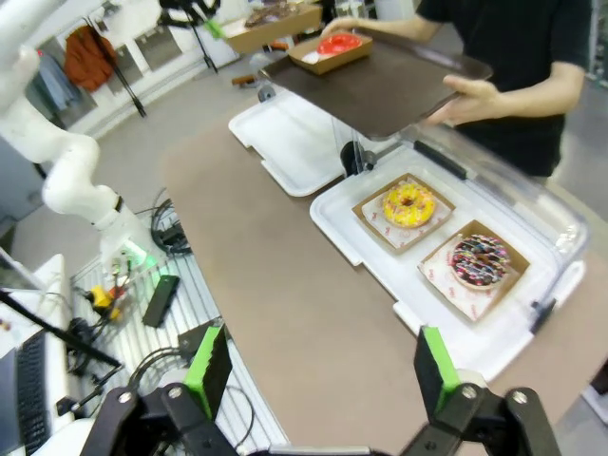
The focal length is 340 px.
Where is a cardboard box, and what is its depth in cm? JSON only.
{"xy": [245, 40], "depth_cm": 42.1}
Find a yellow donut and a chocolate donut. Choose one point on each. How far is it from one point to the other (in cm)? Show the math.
Yellow donut: at (408, 203), depth ≈ 60.4 cm
Chocolate donut: at (480, 260), depth ≈ 48.2 cm
Difference across the image ≈ 12.6 cm
Depth difference = 60.4 - 48.2 = 12.2 cm
Distance = √(difference across the image² + depth difference²) = √(12.6² + 12.2²) = 17.5 cm
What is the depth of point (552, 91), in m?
0.472
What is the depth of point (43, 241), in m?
2.687
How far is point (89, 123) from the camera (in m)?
3.408
